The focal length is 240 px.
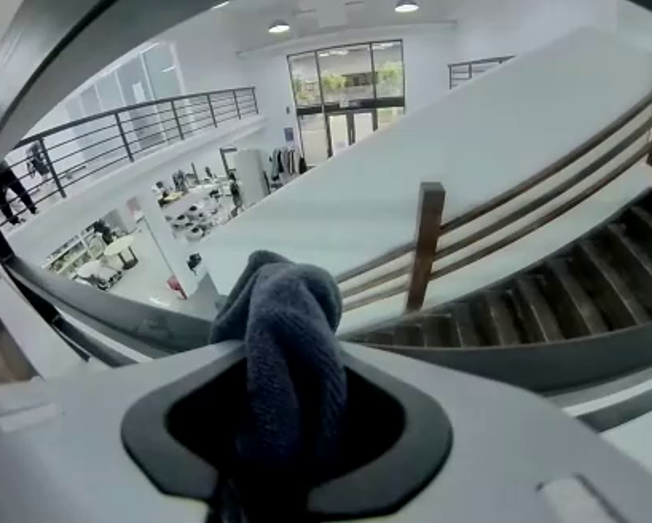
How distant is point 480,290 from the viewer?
1811 millimetres

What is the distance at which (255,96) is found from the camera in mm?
6313

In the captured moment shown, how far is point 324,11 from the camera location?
3.492 meters

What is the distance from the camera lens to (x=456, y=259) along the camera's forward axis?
1772mm

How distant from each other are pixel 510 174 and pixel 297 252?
168.0 cm

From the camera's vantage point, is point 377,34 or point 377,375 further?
point 377,34

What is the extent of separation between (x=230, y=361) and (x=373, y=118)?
26.200 feet

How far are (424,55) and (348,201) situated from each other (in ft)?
21.876

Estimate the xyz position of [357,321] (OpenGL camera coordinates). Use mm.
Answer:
(317, -592, -2409)

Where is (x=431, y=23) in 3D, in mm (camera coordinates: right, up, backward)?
(2873, 5765, -4148)

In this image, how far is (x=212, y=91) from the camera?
14.217ft

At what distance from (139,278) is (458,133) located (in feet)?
23.842

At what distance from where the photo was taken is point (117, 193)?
2.526 metres

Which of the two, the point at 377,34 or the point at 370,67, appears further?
the point at 370,67

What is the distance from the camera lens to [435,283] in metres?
1.913

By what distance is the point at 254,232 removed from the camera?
2.007 metres

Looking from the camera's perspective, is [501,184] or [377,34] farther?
[377,34]

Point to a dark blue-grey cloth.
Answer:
(287, 316)
